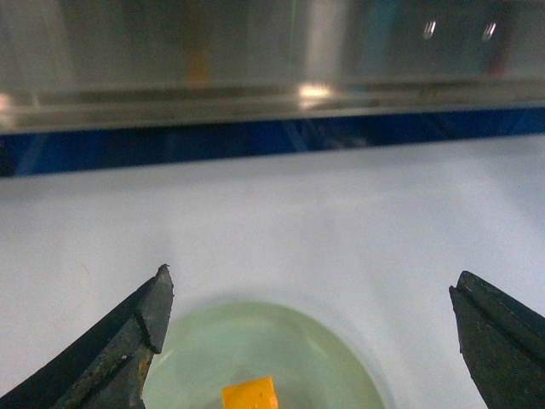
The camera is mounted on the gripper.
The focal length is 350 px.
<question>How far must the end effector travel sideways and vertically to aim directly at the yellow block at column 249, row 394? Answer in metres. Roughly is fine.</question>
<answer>Left by 0.02 m, down by 0.11 m</answer>
